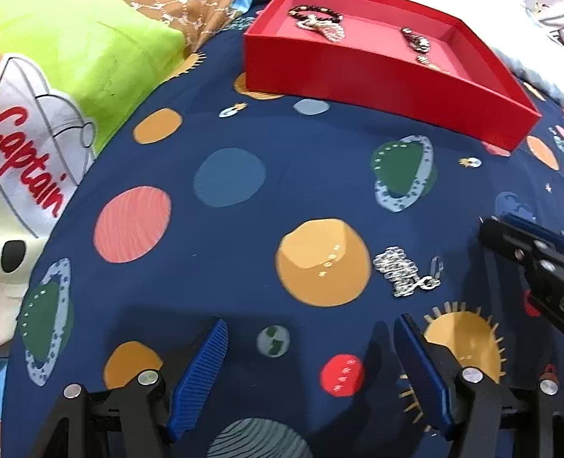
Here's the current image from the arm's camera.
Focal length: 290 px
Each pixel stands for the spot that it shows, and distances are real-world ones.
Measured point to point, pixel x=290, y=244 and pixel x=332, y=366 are 6.3 centimeters apart.
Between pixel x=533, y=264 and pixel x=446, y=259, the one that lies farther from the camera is pixel x=446, y=259.
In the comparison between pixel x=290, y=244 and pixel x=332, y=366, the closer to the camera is pixel x=332, y=366.
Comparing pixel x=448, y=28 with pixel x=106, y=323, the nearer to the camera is pixel x=106, y=323.
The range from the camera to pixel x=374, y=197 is 16.1 centimeters.
